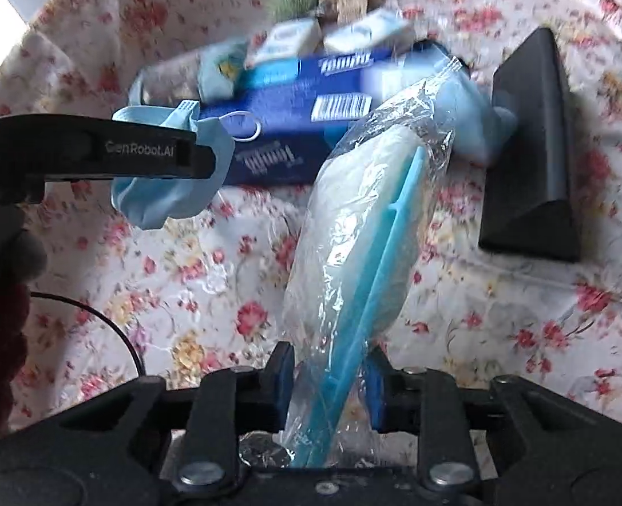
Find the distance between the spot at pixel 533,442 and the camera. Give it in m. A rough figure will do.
0.06 metres

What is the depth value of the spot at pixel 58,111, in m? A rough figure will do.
0.34 metres

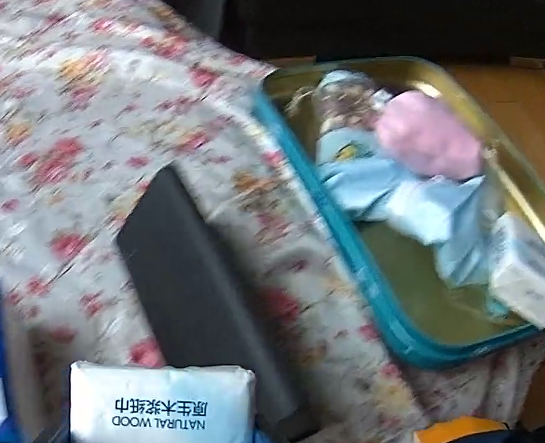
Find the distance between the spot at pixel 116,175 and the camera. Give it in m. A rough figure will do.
0.37 metres

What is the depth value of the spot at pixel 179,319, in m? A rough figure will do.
0.26 metres

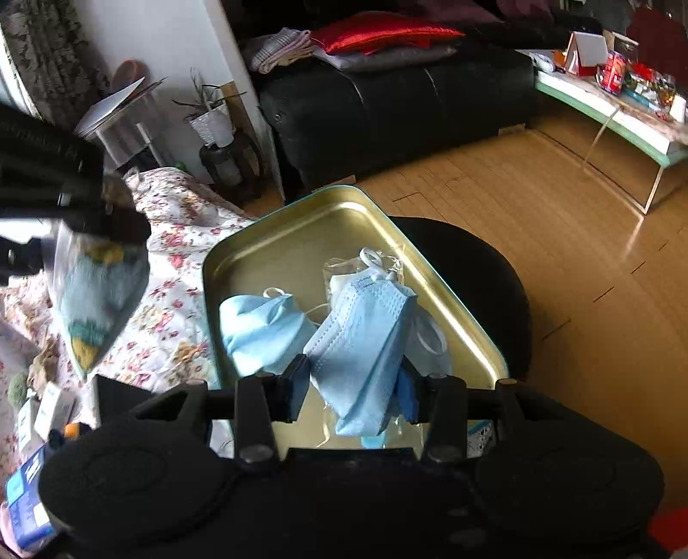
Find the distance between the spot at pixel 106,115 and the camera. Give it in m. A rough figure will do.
0.56 metres

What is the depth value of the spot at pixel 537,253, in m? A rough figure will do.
0.71 metres

